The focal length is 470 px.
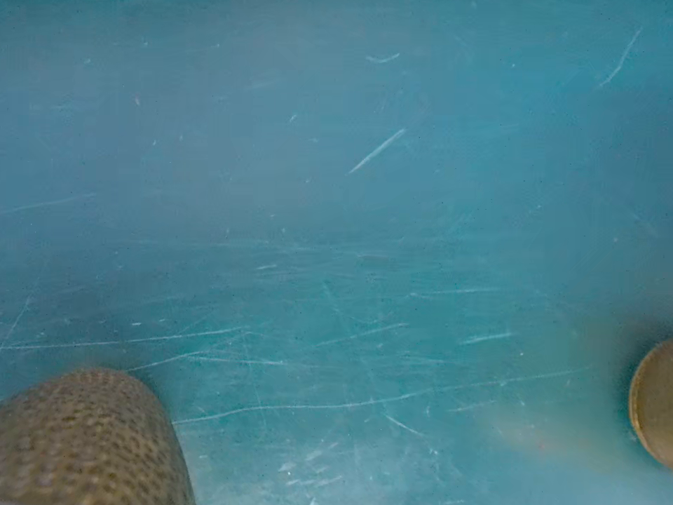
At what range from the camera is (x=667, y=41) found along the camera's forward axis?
22.6 cm

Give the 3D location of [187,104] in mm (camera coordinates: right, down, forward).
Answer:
(-55, -50, 170)

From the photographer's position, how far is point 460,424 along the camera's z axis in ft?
0.605

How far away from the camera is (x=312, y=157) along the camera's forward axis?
0.594ft

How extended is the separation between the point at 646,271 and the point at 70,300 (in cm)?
21.0

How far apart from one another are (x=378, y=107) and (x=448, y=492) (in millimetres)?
132

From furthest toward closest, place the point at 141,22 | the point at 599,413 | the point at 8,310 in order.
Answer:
the point at 599,413, the point at 141,22, the point at 8,310

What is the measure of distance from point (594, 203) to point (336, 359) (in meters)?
0.109

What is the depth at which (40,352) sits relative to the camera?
14.3cm

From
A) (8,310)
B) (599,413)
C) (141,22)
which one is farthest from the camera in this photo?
(599,413)

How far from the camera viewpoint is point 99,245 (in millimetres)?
154

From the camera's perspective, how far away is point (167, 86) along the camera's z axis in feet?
0.553

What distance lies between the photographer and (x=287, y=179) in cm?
17.7

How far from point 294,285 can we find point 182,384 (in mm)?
52

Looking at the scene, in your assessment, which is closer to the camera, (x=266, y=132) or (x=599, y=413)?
(x=266, y=132)

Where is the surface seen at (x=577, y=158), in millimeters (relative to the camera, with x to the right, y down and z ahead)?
(82, -30, 210)

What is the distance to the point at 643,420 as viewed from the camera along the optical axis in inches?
7.73

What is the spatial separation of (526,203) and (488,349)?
2.04 inches

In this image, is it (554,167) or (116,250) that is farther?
(554,167)

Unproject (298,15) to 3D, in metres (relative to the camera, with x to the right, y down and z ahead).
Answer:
(-0.017, -0.081, 0.187)

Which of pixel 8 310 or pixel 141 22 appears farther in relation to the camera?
pixel 141 22

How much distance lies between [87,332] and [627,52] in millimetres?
221

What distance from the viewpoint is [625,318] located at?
0.208 m
